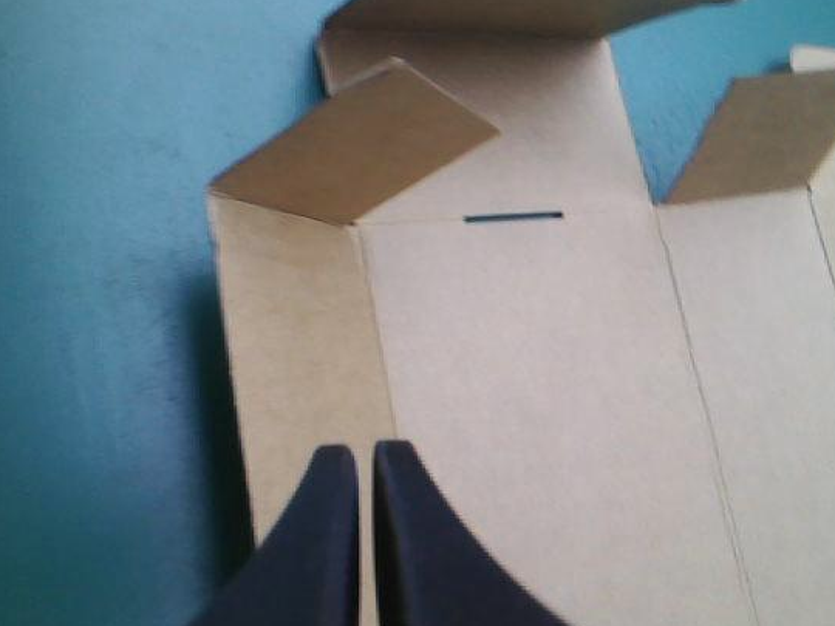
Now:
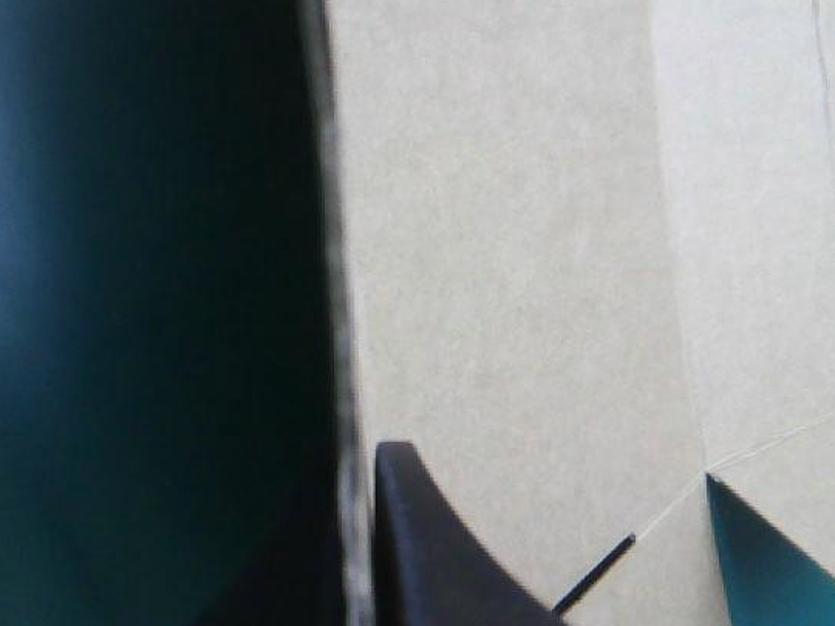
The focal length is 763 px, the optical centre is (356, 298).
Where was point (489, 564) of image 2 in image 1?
on the gripper
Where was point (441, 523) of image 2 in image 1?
on the gripper
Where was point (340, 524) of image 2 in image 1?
on the gripper
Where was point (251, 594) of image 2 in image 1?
on the gripper
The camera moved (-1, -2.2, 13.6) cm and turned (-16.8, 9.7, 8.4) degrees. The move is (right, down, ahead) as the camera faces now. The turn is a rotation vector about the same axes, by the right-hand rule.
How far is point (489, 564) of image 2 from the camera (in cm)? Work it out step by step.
Same point in image 1: it moves with the camera, so can't triangulate
Depth by eye ≈ 8.2 cm
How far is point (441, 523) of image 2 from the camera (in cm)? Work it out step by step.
Same point in image 1: it moves with the camera, so can't triangulate
Depth by eye ≈ 9.1 cm
